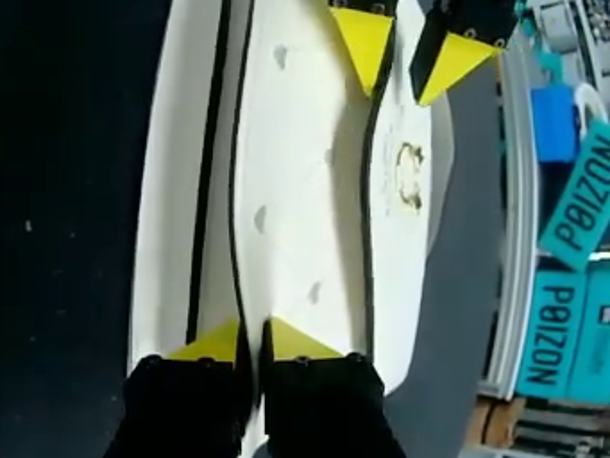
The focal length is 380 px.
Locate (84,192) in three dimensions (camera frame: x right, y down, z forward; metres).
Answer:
(-0.075, -0.011, 0.113)

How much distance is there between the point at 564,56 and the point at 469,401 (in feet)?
8.439

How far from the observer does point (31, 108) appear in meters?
0.096

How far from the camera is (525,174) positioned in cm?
83.4

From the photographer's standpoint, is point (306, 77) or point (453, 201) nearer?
point (306, 77)

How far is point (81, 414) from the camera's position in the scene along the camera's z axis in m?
0.114

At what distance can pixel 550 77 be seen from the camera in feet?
5.021

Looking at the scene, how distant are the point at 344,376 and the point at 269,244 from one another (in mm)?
44

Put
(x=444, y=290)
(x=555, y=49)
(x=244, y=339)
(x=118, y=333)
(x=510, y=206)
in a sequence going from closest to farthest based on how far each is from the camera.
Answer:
(x=244, y=339) < (x=118, y=333) < (x=444, y=290) < (x=510, y=206) < (x=555, y=49)

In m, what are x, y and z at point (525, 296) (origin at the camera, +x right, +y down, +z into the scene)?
(0.560, 0.185, 0.839)

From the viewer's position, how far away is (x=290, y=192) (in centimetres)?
11.5

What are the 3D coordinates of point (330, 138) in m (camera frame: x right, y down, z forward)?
(0.009, -0.030, 0.126)

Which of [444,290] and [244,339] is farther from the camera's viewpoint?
[444,290]

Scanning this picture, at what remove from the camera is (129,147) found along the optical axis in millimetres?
124

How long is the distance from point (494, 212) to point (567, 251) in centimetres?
51.9

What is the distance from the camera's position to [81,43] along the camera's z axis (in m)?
0.105

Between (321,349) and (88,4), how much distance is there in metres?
0.141

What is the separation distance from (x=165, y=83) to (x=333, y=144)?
6.8 cm

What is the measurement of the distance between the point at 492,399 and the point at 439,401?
696 mm

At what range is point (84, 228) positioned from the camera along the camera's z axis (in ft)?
0.375

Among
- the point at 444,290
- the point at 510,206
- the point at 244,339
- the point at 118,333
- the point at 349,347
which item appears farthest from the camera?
the point at 510,206

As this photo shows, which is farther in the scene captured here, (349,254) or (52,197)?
(349,254)

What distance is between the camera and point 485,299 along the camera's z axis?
17.81 inches
